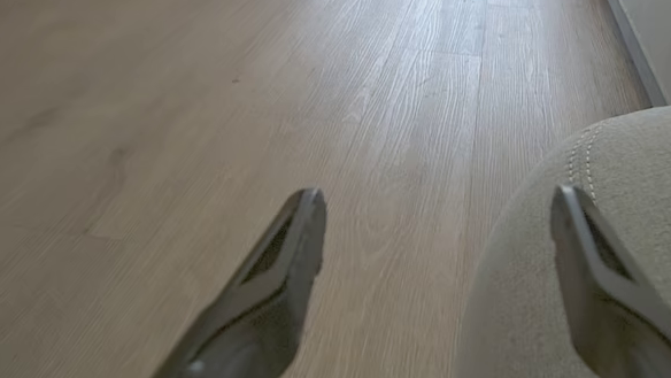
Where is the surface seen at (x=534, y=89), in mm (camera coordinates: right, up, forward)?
(362, 179, 989)

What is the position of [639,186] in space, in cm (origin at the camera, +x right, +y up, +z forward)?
(13.4, 0.0, 23.7)

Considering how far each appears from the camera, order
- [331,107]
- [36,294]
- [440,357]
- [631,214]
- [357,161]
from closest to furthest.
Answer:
[631,214]
[440,357]
[36,294]
[357,161]
[331,107]

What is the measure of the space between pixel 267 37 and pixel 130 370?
0.761m

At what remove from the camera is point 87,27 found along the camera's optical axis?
1.247 metres

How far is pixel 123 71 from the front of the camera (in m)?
1.082

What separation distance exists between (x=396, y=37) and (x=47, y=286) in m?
0.775

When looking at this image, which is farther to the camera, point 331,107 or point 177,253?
point 331,107

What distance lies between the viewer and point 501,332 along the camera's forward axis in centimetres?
26.0

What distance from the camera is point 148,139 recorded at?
90.6cm

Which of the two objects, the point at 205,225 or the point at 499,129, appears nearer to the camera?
the point at 205,225

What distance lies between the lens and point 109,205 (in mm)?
792

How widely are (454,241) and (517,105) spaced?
361 millimetres

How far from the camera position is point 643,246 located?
0.686 ft

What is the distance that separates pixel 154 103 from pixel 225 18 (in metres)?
0.366

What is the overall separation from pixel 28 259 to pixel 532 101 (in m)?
0.760

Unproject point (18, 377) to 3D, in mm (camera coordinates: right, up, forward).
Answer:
(-287, -170, 602)

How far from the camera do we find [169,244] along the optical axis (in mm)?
730

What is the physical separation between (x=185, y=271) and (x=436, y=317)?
28.6cm

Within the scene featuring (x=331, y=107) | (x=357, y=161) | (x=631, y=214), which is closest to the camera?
(x=631, y=214)

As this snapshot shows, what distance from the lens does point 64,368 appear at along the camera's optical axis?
0.608 meters

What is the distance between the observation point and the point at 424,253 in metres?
0.689
